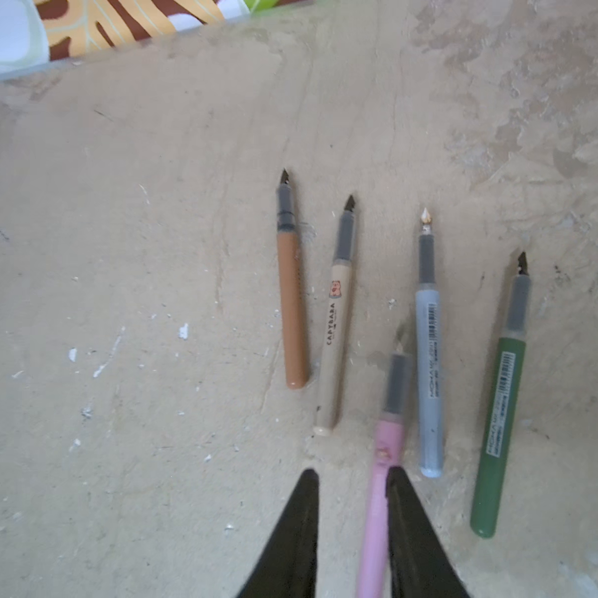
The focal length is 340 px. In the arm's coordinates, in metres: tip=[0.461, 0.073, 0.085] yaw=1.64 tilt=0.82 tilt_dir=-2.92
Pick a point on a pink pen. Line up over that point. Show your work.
Pink pen: pixel (390, 430)
Spot straight below the gripper: (368, 462)
Error right in the picture: about 0.011 m
Error up in the picture: about 0.013 m
Picture right, in the arm's axes = (cos(yaw), sin(yaw)) = (cos(1.64), sin(1.64)) = (-0.069, 0.998)
Picture up, in the arm's axes = (-sin(yaw), cos(yaw)) = (-0.998, -0.069)
Move = error right * picture right + error up * picture up = 0.011 * (-0.069, 0.998) + 0.013 * (-0.998, -0.069) = (-0.014, 0.010) m
New position = tip + move = (0.461, 0.073) + (-0.014, 0.010) = (0.447, 0.083) m
Length of the move = sqrt((-0.014)^2 + 0.010^2) = 0.017 m
Already lined up (within 0.02 m)? 0.017 < 0.02, so yes
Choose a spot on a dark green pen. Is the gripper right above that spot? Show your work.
Dark green pen: pixel (510, 356)
Spot straight below the gripper: (368, 462)
Error right in the picture: about 0.067 m
Error up in the picture: about 0.043 m
Picture right, in the arm's axes = (cos(yaw), sin(yaw)) = (cos(1.64), sin(1.64)) = (-0.069, 0.998)
Picture up, in the arm's axes = (-sin(yaw), cos(yaw)) = (-0.998, -0.069)
Move = error right * picture right + error up * picture up = 0.067 * (-0.069, 0.998) + 0.043 * (-0.998, -0.069) = (-0.048, 0.064) m
New position = tip + move = (0.461, 0.073) + (-0.048, 0.064) = (0.413, 0.137) m
Length of the move = sqrt((-0.048)^2 + 0.064^2) = 0.080 m
Lined up (within 0.02 m)? 0.080 >= 0.02, so no
